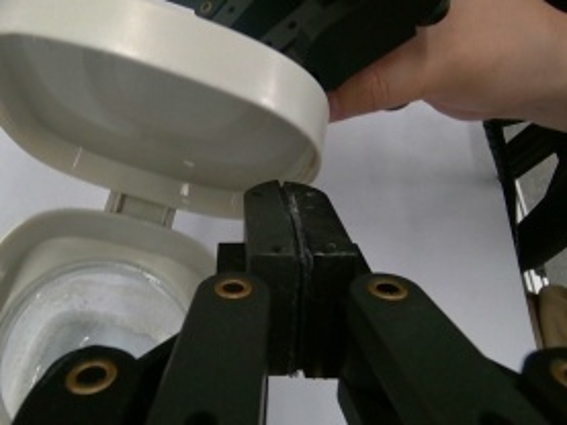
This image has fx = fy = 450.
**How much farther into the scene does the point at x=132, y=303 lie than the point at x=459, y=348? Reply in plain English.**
0.08m farther.

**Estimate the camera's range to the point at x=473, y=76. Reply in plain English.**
The point at x=473, y=76 sits about 0.17m away.

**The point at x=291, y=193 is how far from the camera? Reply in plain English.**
0.12m, roughly.

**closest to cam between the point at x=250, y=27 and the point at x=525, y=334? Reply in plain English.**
the point at x=250, y=27

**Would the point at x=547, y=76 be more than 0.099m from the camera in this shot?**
Yes

